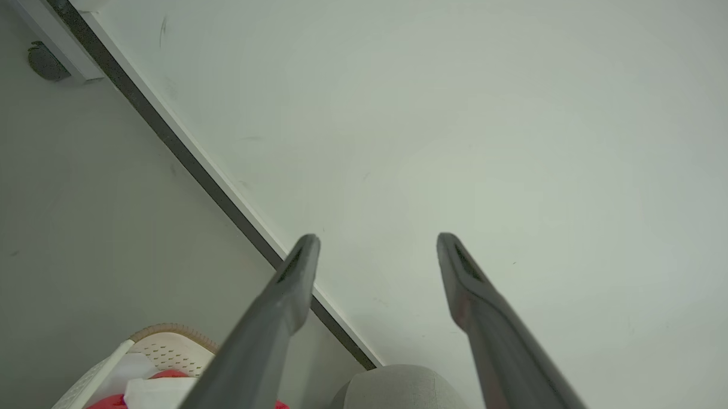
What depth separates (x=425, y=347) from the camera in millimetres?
931

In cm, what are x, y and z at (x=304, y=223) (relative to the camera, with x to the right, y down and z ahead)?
(-15.2, 5.1, 75.6)

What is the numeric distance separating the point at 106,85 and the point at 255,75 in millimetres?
320

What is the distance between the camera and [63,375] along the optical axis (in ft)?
1.174

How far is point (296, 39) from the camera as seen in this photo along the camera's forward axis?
22.72 inches

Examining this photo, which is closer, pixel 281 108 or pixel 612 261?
pixel 281 108

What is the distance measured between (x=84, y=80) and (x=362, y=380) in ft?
2.707

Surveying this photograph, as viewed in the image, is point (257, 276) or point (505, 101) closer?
point (505, 101)

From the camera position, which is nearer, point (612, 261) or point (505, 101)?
point (505, 101)

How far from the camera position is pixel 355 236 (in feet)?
2.504

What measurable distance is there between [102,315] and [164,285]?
0.112 metres

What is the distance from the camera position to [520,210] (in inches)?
27.47

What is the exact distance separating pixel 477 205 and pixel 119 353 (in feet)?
2.264

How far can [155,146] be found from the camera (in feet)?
2.163

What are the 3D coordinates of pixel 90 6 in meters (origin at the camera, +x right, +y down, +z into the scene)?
(-0.525, -0.383, 0.550)

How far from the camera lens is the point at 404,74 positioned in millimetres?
591

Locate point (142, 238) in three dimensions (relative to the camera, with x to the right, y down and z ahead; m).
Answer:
(-0.416, 0.065, 0.544)

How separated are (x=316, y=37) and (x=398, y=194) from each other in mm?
369

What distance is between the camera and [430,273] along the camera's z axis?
79.8cm

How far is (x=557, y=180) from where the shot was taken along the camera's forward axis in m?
0.659

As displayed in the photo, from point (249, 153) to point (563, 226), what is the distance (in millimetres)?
784
